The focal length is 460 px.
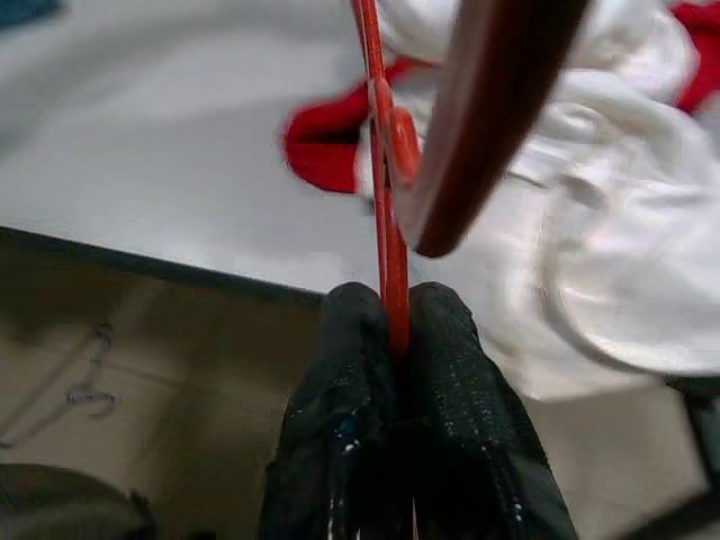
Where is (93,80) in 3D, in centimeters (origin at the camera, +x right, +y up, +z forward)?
(-20.0, 13.9, 34.7)

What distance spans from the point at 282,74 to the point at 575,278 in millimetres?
287

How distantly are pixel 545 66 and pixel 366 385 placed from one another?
0.141 ft

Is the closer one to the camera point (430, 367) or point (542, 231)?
point (430, 367)

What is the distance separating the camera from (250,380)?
93.3 centimetres

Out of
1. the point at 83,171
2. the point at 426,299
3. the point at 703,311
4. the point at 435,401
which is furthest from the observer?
the point at 83,171

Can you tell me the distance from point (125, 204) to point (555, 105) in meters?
0.224

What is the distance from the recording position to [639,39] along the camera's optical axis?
25.0 cm

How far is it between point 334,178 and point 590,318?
0.502 feet

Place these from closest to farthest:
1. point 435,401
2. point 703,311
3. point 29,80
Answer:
point 435,401, point 703,311, point 29,80

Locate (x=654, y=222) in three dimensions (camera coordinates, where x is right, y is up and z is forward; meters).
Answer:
(0.125, 0.017, 0.190)

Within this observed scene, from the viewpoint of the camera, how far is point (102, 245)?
22.8 cm

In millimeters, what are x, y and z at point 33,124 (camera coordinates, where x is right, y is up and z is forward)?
(-211, 91, 299)

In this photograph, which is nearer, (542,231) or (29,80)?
(542,231)

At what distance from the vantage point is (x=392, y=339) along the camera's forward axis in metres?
0.077

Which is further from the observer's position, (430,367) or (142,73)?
(142,73)

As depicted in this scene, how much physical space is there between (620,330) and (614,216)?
4.8cm

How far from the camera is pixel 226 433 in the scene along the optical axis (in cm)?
86.8

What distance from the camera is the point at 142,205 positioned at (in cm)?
25.0

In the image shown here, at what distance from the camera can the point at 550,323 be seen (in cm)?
18.6

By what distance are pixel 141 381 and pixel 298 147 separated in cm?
82.7

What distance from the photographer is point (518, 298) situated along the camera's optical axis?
0.187 meters

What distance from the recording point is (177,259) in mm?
225
